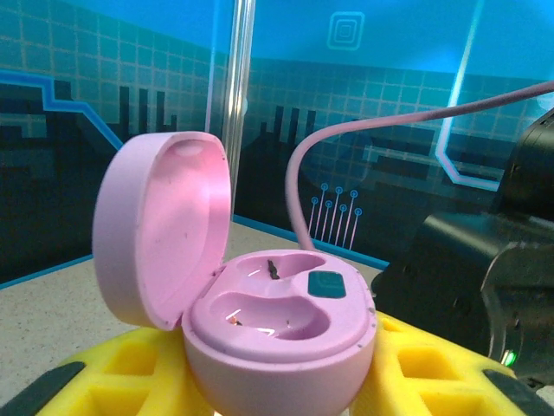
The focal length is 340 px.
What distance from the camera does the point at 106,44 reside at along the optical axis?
1.842 feet

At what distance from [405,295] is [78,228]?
0.607 meters

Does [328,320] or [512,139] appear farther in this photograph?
[512,139]

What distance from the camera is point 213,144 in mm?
87

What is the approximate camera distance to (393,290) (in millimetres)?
156

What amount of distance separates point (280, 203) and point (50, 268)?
0.518m

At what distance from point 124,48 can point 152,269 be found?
2.123 feet

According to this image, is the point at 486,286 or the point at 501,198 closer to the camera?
the point at 486,286

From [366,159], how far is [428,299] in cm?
64.8

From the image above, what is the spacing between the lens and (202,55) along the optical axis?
75.7 cm

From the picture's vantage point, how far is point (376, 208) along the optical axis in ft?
2.507

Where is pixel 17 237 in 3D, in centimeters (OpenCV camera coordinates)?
(-39.8, 4.5, 51.2)

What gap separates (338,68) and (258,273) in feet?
2.445

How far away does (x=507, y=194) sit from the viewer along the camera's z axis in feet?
0.610

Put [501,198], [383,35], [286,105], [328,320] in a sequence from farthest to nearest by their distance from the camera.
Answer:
[286,105]
[383,35]
[501,198]
[328,320]

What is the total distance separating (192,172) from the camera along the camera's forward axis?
0.087 meters

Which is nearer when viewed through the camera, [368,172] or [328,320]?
[328,320]

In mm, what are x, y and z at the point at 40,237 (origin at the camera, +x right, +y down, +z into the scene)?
(-384, 48, 541)

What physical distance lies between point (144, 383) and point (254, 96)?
2.819 ft

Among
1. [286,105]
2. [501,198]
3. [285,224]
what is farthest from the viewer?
[285,224]

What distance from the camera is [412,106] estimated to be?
0.690m

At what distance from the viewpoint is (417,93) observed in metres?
0.681

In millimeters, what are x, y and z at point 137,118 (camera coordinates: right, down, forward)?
(-271, -173, 651)
